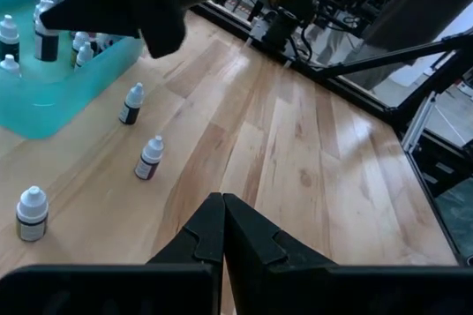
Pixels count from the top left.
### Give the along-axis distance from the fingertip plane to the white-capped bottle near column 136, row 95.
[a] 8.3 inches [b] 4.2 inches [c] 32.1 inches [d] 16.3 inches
[a] 8.3 inches

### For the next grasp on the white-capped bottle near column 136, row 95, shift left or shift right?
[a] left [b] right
[a] left

